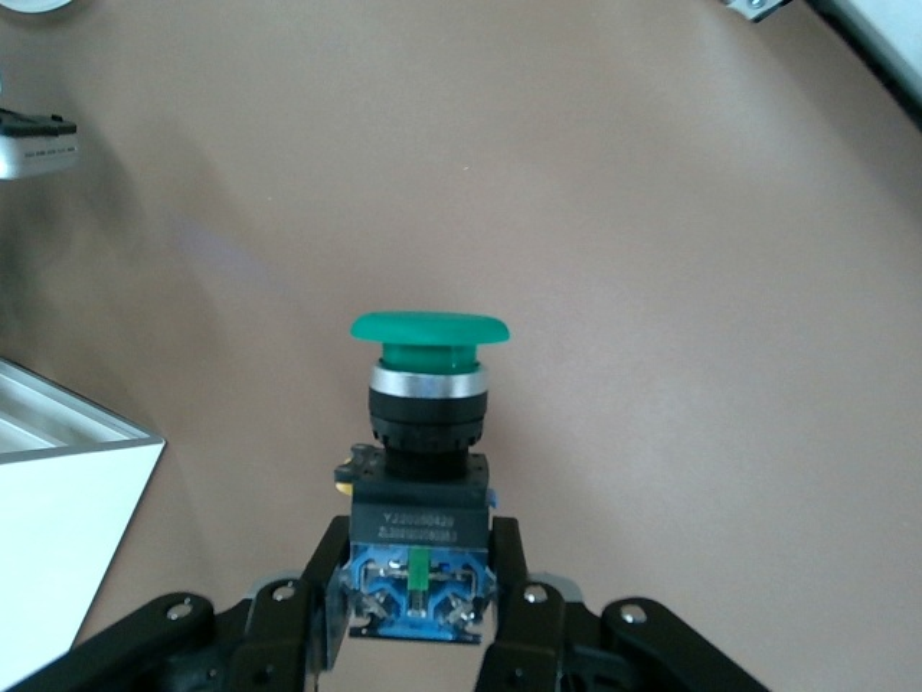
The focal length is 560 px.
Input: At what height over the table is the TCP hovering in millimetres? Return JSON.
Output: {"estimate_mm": 253}
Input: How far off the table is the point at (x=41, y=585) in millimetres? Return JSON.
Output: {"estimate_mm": 72}
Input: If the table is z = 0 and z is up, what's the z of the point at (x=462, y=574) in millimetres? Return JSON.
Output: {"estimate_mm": 290}
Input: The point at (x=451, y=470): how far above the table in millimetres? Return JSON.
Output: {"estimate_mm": 288}
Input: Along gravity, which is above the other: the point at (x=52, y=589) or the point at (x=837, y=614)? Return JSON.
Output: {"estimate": "point at (x=52, y=589)"}
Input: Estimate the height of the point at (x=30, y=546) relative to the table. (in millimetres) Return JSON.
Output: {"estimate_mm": 99}
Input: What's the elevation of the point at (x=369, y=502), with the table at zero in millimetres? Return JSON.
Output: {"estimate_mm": 294}
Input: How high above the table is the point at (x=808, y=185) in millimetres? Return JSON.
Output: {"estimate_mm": 0}
